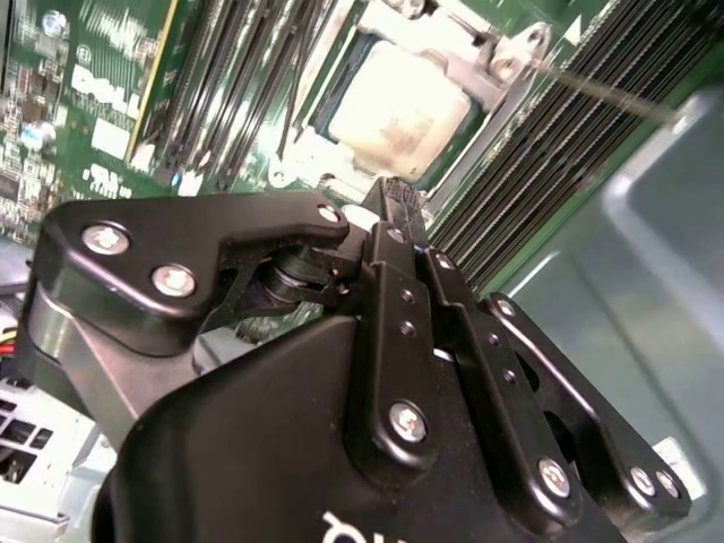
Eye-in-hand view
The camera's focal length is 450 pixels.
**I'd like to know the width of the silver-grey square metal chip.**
~1.6 inches

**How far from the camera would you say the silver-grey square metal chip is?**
~6.5 inches

